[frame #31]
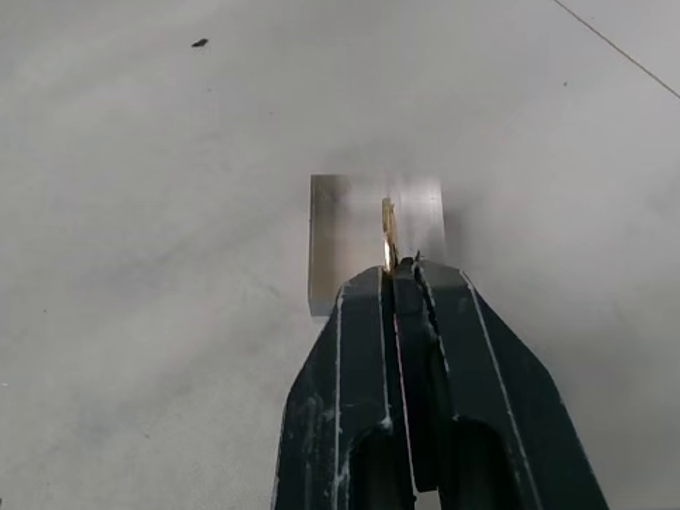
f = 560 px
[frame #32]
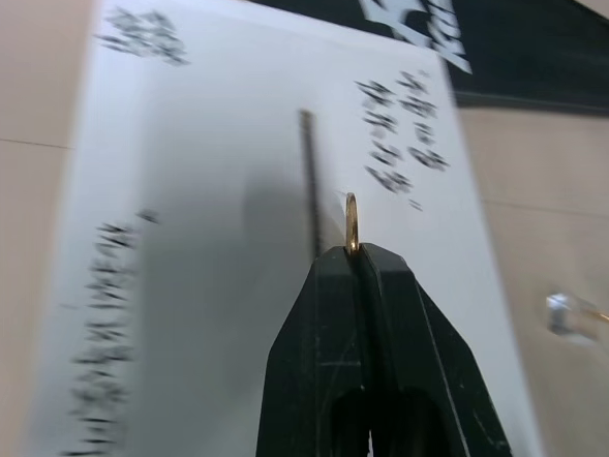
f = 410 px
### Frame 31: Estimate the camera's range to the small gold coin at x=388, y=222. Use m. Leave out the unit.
0.119

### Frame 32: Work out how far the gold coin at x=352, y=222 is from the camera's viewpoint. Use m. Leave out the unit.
0.109

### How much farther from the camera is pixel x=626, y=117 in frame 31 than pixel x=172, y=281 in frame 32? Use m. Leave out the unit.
0.055

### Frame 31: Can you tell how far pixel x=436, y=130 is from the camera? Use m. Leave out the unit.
0.148

